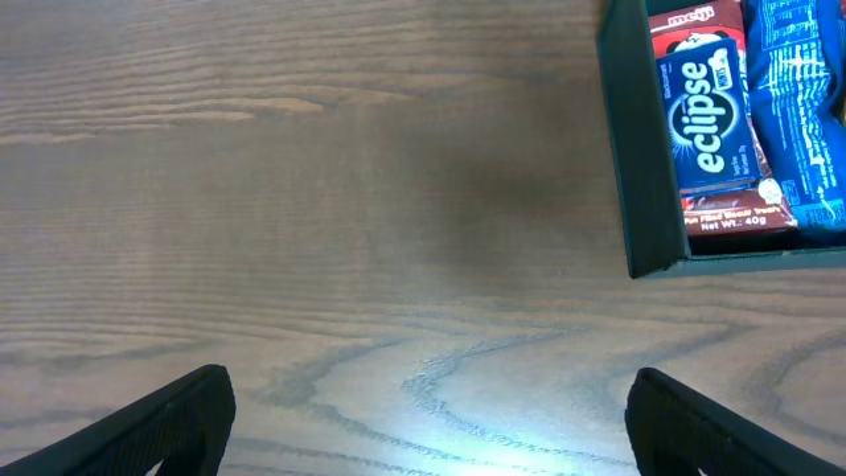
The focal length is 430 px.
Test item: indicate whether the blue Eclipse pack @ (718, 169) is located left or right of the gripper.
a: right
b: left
a
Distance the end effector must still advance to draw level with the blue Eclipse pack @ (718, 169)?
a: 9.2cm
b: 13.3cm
b
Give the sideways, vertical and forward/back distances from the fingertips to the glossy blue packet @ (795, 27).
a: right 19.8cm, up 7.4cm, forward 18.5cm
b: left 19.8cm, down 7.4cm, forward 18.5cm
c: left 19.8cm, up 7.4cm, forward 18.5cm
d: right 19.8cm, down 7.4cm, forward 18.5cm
a
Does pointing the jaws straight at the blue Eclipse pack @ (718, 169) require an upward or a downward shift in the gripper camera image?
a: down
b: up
b
